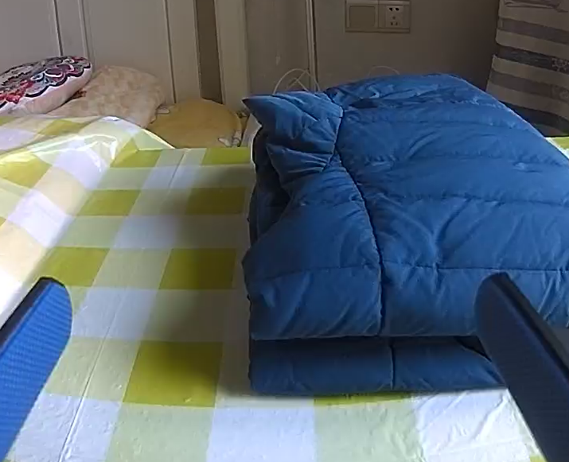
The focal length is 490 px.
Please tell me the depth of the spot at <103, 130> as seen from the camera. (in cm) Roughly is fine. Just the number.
55
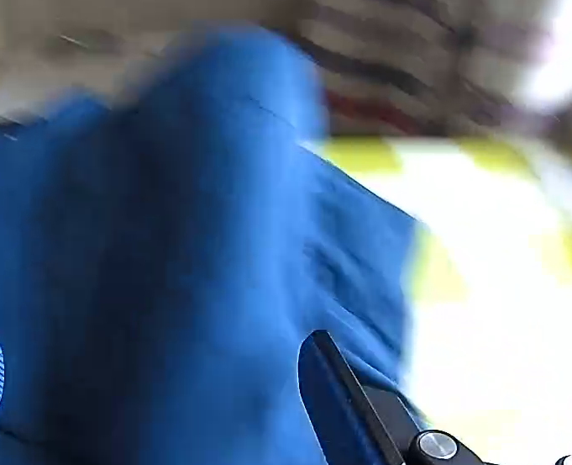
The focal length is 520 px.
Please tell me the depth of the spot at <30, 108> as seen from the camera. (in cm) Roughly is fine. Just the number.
67
